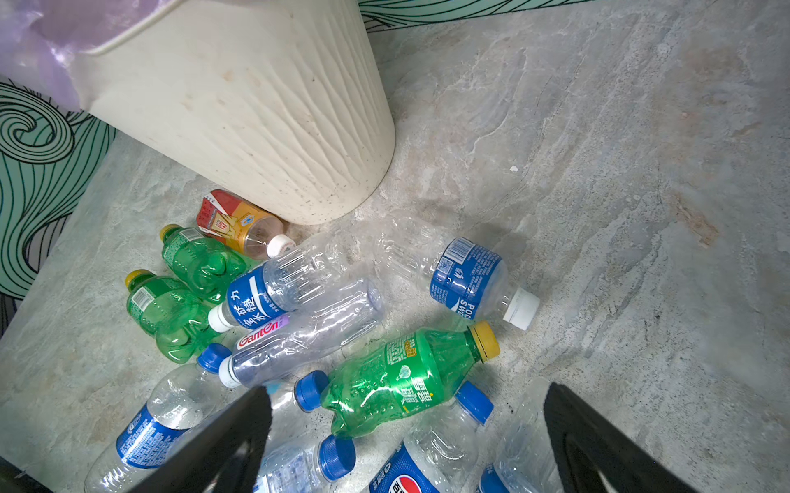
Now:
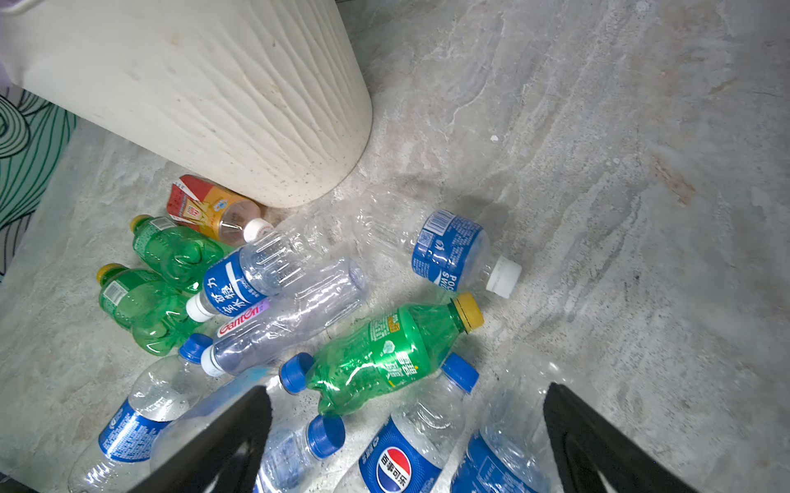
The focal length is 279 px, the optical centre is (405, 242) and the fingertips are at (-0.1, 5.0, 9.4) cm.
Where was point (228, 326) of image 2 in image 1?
[247, 339]
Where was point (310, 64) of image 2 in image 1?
[343, 96]
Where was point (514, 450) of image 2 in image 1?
[529, 489]
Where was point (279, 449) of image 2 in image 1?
[289, 466]
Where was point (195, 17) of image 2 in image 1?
[247, 58]
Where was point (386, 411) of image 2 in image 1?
[398, 436]
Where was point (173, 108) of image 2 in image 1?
[218, 134]
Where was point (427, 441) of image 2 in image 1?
[439, 471]
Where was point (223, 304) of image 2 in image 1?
[244, 316]
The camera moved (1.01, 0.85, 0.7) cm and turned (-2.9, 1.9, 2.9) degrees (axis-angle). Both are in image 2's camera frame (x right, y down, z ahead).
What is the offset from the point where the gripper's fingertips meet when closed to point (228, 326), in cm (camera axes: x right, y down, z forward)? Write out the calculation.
Same point in image 1: (247, 339)
Lens distortion: small
Without the rotation = (247, 339) rotated by (2.9, -1.9, -2.9) degrees = (242, 333)
Parallax in x = 242 - 228 = 14 px
Pixels from centre = 242 - 405 = -163 px
Depth = (focal length * move right - pixels from centre * move ahead) / parallax = (279 * 1.01 - (-163) * 0.7) / 14 = (281.79 - (-114.1)) / 14 = 395.89 / 14 = 28.3 cm
Right of the camera ~ -18.1 cm
Down from the camera ~ 8.1 cm
From the fingertips = (right, down, depth) - fingertips = (-18.1, 8.1, 28.3) - (-0.1, 5.0, 9.4) = (-18.0, 3.1, 18.9) cm
Is that point where the fingertips would close? no
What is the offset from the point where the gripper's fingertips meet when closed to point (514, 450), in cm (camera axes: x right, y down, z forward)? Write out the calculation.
Same point in image 1: (529, 489)
Lens distortion: small
Without the rotation = (529, 489) rotated by (2.9, -1.9, -2.9) degrees = (525, 456)
Parallax in x = 525 - 514 = 11 px
Pixels from centre = 525 - 405 = 120 px
Depth = (focal length * move right - pixels from centre * move ahead) / parallax = (279 * 1.01 - 120 * 0.7) / 11 = (281.79 - 84) / 11 = 197.79 / 11 = 18.0 cm
Right of the camera ~ 7.0 cm
Down from the camera ~ 12.6 cm
From the fingertips = (right, down, depth) - fingertips = (7.0, 12.6, 18.0) - (-0.1, 5.0, 9.4) = (7.1, 7.6, 8.6) cm
Is that point where the fingertips would close? no
